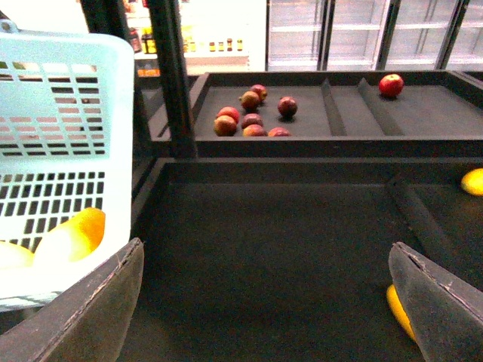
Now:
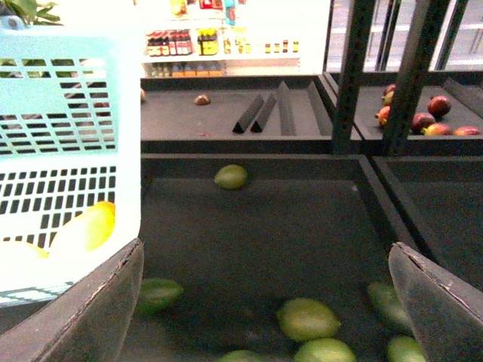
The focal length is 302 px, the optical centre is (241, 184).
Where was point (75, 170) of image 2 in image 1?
[62, 175]
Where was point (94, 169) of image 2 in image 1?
[82, 174]
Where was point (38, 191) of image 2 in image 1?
[23, 195]
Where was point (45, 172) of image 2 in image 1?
[32, 175]
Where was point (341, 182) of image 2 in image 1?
[336, 187]
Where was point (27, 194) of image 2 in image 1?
[12, 197]
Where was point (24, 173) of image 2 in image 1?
[9, 176]
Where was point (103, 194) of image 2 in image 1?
[90, 199]
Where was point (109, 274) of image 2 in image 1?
on the gripper
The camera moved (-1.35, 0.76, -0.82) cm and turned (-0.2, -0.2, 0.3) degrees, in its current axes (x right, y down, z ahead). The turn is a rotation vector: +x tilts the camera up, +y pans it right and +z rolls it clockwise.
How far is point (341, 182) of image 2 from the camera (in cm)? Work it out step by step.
Same point in image 1: (336, 187)
Lens distortion: small
Corrected for the turn = (336, 187) rotated by (0.2, 0.2, -0.3) degrees = (337, 185)
Shift in x = 337 - 341 = -4 px, too small to triangulate
Estimated depth ~ 85.8 cm
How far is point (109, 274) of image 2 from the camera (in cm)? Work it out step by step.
Same point in image 1: it moves with the camera, so can't triangulate
Estimated depth ~ 7.9 cm
